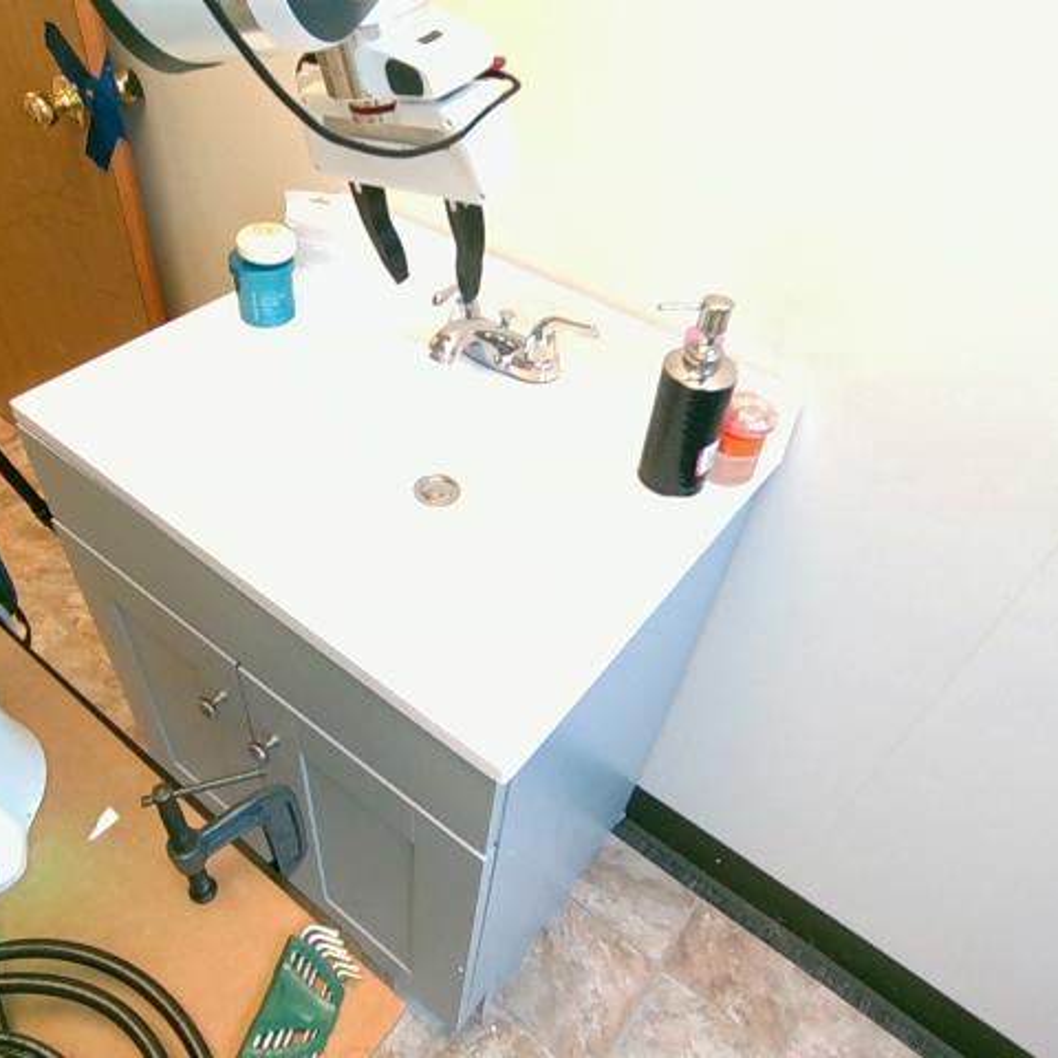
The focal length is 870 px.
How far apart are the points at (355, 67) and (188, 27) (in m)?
0.118
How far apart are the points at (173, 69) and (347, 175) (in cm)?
17.0
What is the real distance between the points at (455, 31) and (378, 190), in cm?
15.8
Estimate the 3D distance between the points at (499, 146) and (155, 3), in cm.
23.6
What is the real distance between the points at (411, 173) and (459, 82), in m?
0.086
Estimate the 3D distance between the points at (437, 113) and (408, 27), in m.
0.057
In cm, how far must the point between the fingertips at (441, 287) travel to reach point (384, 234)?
6.6
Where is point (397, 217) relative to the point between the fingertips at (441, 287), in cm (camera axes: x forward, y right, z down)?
-0.8, -3.8, -5.9
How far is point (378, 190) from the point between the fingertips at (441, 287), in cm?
9.5
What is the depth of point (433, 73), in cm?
57.5
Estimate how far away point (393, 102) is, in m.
0.632
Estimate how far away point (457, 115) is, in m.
0.592
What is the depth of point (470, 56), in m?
0.588
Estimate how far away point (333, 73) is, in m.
0.619
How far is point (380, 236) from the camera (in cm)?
75.5
